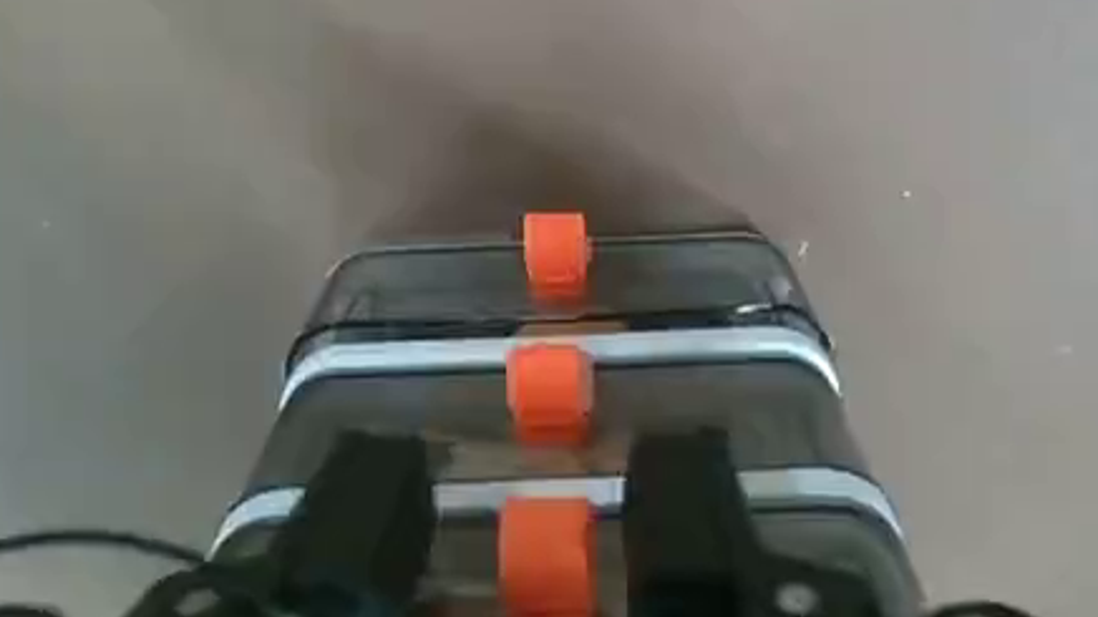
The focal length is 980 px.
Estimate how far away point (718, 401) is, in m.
0.204
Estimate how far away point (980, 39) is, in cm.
25.2
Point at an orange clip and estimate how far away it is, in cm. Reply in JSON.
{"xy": [545, 535], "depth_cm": 15.3}
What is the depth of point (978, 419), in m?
0.301
